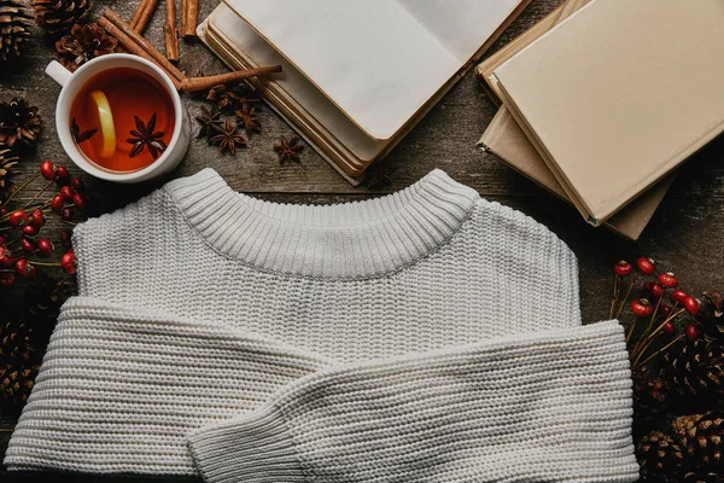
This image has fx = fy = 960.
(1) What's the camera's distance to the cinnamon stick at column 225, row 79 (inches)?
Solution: 28.1
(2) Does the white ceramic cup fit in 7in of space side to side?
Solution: yes
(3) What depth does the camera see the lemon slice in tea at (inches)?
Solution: 26.1
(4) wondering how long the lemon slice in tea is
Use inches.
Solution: 1.8
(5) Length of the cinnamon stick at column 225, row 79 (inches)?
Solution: 2.9
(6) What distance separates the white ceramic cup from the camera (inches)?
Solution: 26.1
